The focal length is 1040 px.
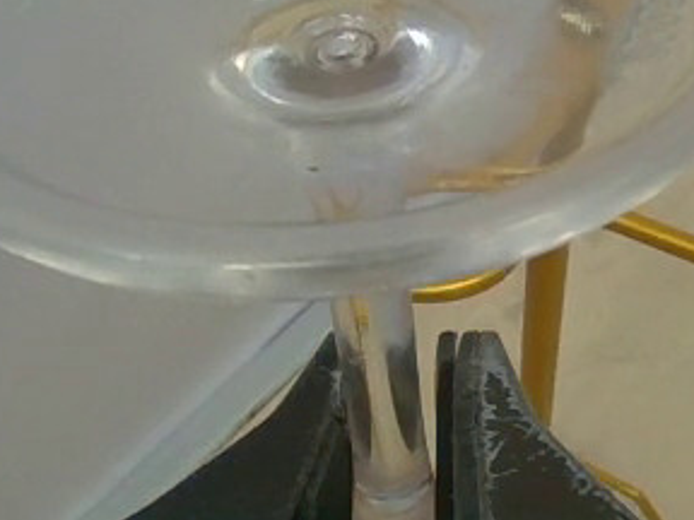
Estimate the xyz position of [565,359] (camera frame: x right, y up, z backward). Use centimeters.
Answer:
(11.7, -5.3, -54.6)

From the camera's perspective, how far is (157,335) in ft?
1.635

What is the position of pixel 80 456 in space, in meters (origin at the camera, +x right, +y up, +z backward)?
(-0.118, -0.088, -0.494)

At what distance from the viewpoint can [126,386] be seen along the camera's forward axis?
498mm

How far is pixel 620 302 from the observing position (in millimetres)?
565

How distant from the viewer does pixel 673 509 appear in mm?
485

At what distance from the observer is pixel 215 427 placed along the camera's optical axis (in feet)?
1.801

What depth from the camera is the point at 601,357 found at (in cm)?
54.4

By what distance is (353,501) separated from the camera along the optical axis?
11.0 centimetres

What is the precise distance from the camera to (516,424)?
0.359ft

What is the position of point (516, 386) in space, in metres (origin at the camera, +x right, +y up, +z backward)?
(0.021, -0.015, -0.125)

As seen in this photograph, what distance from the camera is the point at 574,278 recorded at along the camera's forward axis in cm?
57.8

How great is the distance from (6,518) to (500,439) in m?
0.413

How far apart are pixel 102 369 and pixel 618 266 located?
0.284 metres

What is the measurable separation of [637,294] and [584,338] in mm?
43
